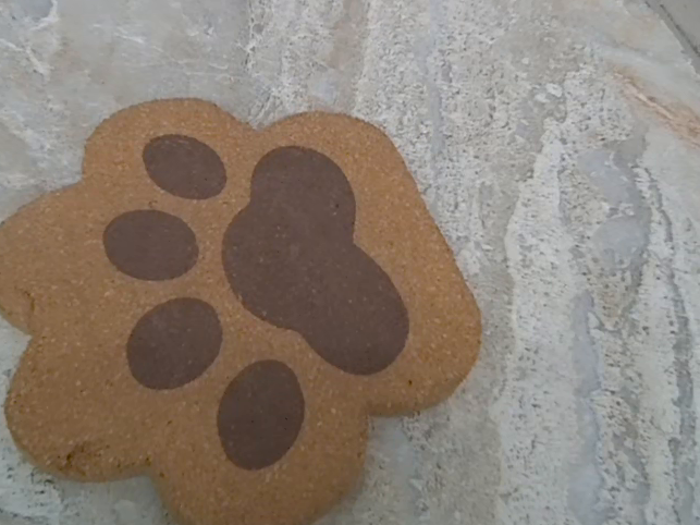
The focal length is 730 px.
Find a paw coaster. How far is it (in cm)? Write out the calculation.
Position in the image: (233, 289)
Endpoints: (55, 472), (393, 144)
Size in pixels = √((393 − 55)² + (472 − 144)²) = 471 px
Real size ≈ 12.5 cm
Depth = focal length × real size / size in pixels = 730 × 12.5 / 471 = 19.4 cm
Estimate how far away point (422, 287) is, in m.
0.20
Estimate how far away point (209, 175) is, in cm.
21.0
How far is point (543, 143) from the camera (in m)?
0.25
